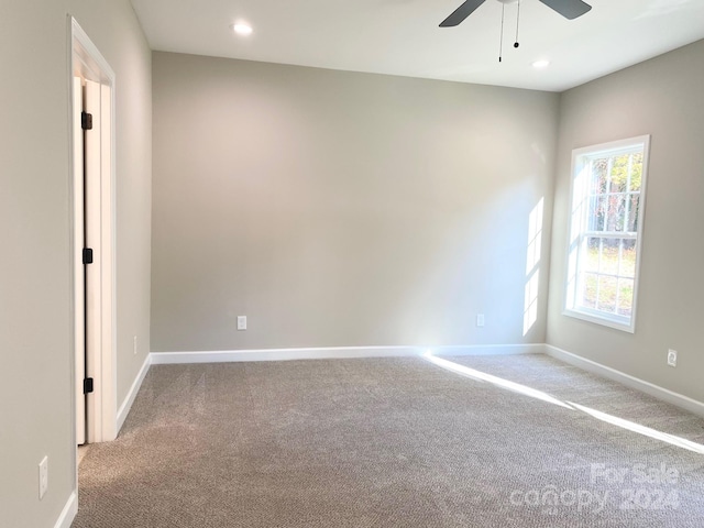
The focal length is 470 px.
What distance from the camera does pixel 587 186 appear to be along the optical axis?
4641mm

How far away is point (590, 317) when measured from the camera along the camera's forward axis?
176 inches

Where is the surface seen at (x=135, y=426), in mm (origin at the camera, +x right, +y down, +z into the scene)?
(-1350, 1013, 2939)

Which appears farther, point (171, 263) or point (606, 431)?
point (171, 263)

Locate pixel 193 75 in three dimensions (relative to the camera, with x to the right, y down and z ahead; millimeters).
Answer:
(-1389, -1649, 4113)

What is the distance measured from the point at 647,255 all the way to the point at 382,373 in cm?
241

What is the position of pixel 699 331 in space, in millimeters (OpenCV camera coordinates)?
(2534, 494, 3436)

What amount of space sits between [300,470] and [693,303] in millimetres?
3066

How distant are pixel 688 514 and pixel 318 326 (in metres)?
3.06

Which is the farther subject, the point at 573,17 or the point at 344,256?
the point at 344,256

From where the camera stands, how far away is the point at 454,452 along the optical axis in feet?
8.94

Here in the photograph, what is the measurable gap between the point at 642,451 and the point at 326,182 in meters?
3.20

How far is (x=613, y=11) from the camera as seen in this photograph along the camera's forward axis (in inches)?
119

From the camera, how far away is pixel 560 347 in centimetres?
485

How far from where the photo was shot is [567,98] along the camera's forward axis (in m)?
4.82

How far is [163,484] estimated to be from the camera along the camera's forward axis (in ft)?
7.52

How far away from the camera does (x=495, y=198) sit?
483 centimetres

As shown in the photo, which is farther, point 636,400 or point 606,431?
point 636,400

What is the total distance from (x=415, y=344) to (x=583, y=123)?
2.72 metres

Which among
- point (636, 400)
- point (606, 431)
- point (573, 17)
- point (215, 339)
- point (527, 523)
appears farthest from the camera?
point (215, 339)

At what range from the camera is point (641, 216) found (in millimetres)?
3904

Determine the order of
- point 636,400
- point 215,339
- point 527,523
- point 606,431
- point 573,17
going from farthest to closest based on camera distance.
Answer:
point 215,339 > point 636,400 > point 606,431 > point 573,17 > point 527,523

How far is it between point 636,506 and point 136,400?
310cm
